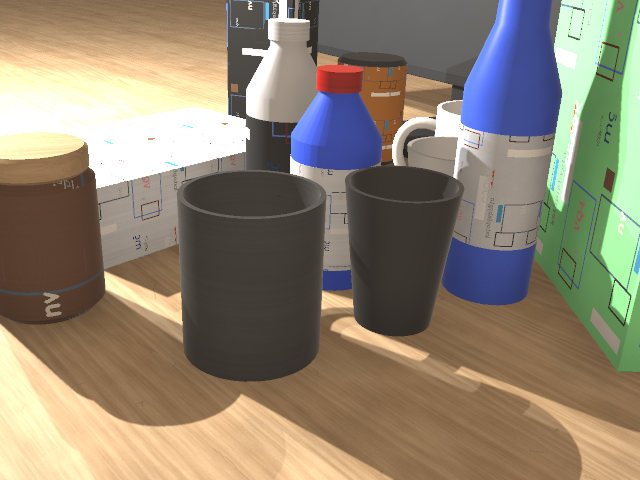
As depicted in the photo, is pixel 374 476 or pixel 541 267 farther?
pixel 541 267

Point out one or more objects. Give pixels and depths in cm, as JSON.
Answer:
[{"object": "cup", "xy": [399, 244], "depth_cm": 39.1}]

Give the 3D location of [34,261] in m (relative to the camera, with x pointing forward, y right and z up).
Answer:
(0.397, -0.162, -0.012)

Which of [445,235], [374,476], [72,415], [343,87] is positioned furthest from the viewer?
[343,87]

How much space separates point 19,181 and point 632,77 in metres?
0.34

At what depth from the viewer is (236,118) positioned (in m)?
0.67

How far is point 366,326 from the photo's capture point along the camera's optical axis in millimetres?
428

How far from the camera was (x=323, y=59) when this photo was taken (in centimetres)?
143.7

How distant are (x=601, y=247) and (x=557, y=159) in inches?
3.83

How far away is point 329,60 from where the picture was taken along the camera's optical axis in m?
1.43

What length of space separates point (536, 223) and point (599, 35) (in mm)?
122

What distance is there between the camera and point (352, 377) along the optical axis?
1.248 ft

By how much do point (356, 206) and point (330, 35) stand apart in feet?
2.12

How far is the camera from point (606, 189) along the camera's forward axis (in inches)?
16.35

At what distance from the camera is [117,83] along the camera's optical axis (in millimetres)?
1117

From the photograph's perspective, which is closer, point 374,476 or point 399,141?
point 374,476

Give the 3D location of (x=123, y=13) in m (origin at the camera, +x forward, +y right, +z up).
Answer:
(2.142, -0.603, 0.696)

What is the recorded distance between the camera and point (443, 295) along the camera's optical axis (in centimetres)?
47.5
